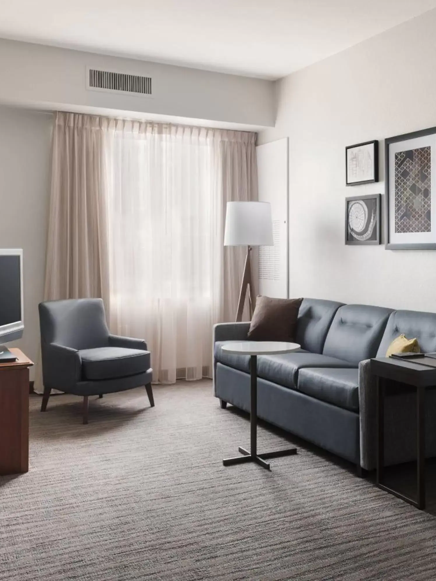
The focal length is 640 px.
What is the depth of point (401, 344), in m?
3.674
